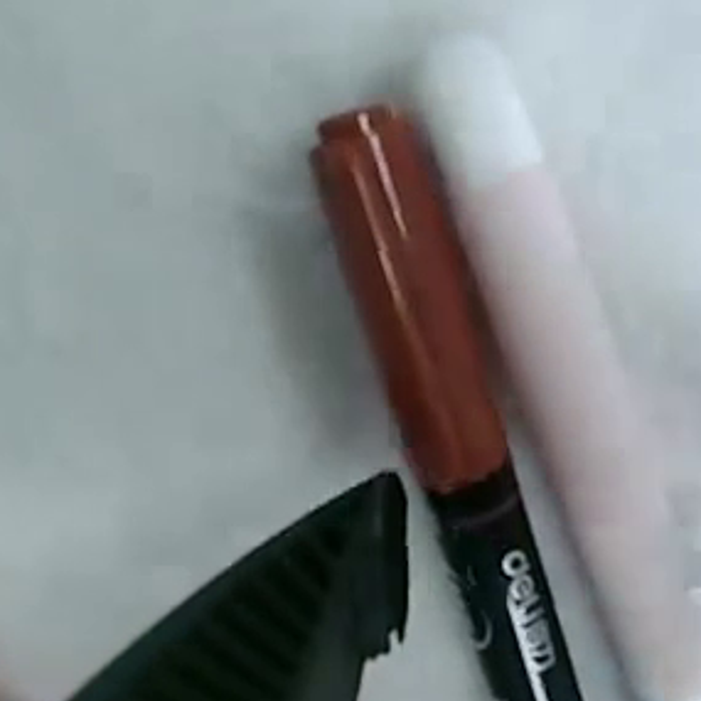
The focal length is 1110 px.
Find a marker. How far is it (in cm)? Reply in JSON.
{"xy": [534, 289], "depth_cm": 14.0}
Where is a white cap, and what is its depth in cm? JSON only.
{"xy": [463, 87], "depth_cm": 13.4}
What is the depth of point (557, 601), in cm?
15.0
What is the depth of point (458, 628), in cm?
14.7
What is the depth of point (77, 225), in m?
0.133
